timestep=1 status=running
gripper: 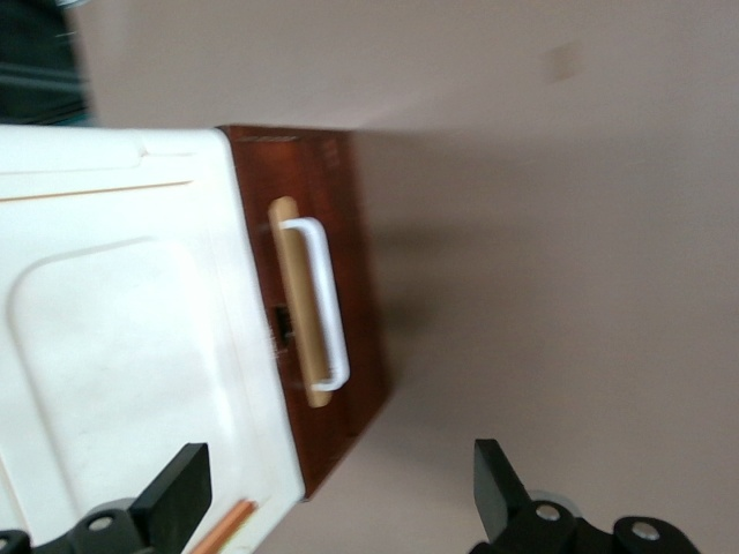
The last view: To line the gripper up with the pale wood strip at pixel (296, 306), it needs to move 5.8 cm left.
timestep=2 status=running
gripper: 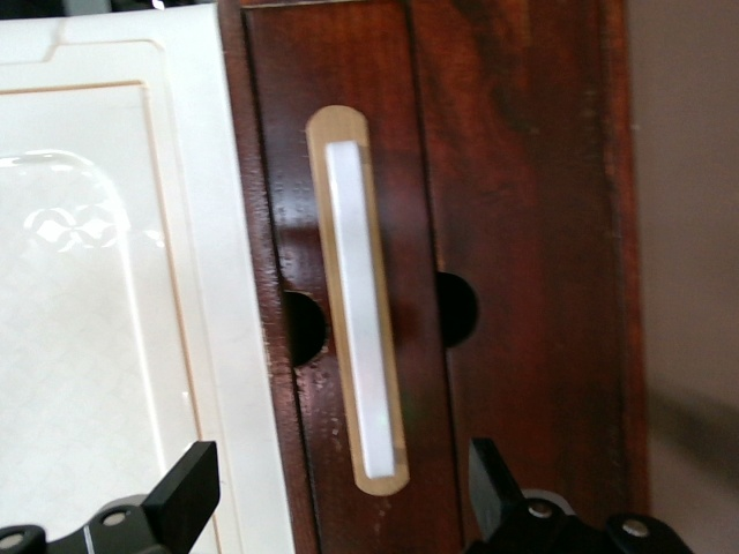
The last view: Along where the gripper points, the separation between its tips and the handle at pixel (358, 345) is 4.5 cm.
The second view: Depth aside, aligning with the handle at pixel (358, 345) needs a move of 0.6 cm right and 1.7 cm up.
